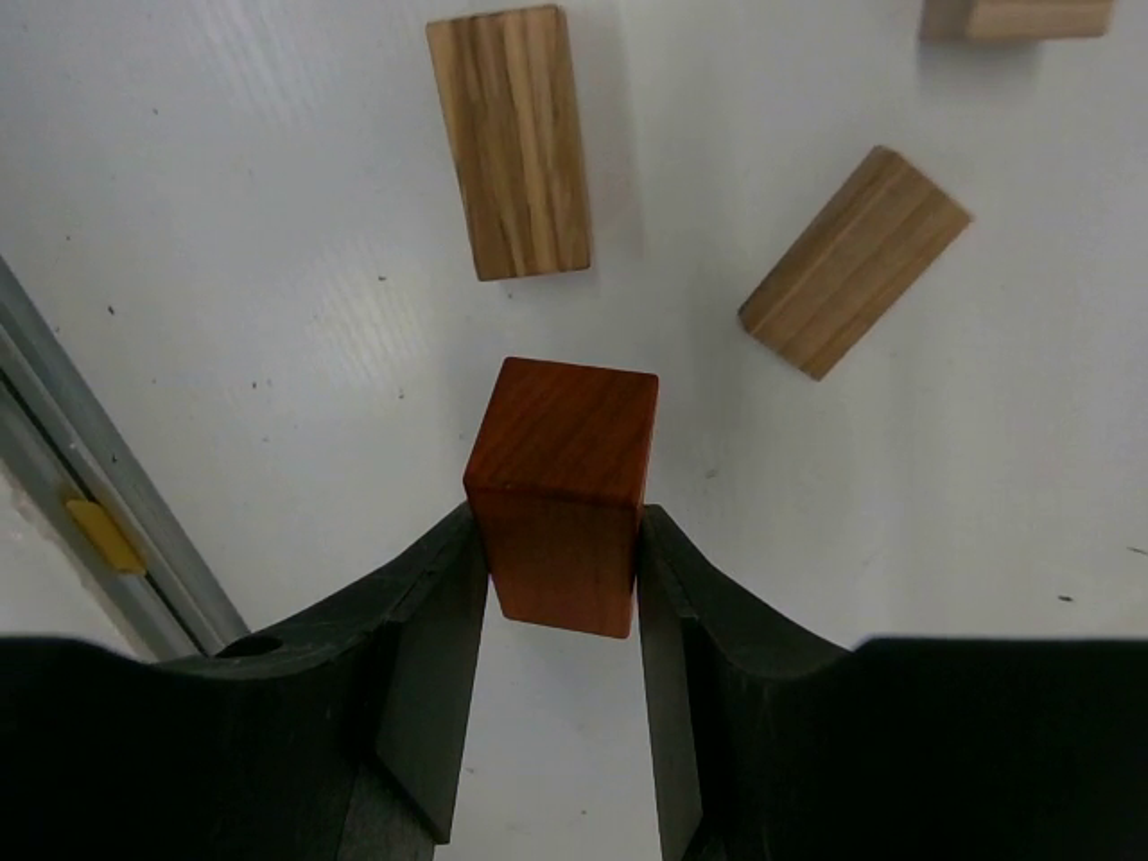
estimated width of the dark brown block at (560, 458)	30 mm
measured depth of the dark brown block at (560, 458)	120 mm
